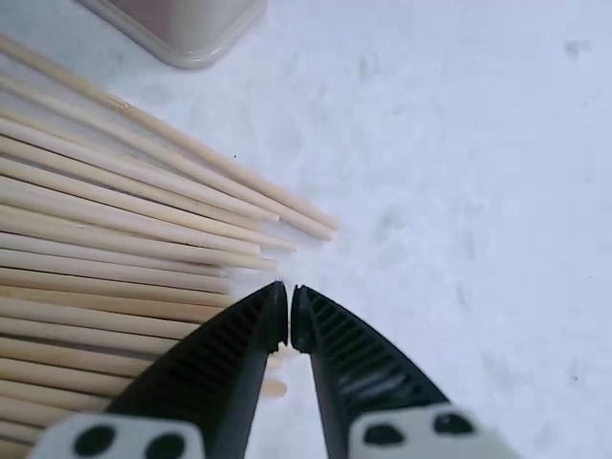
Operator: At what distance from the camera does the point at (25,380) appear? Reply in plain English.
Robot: Measured from the camera, the point at (25,380) is 143 millimetres away.
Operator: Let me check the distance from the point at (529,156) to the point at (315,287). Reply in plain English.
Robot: The actual distance between the point at (529,156) and the point at (315,287) is close to 147 millimetres.
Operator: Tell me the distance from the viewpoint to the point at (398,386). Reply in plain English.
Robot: The point at (398,386) lies at roughly 89 millimetres from the camera.
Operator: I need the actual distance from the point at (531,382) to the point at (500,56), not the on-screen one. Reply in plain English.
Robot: A straight line from the point at (531,382) to the point at (500,56) would be 185 millimetres long.
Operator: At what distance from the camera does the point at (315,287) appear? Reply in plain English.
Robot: The estimated depth of the point at (315,287) from the camera is 181 millimetres.
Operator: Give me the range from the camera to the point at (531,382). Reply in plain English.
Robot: In this image, the depth of the point at (531,382) is roughly 197 millimetres.
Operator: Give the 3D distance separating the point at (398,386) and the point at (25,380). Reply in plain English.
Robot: As the crow flies, the point at (398,386) to the point at (25,380) is 127 millimetres.
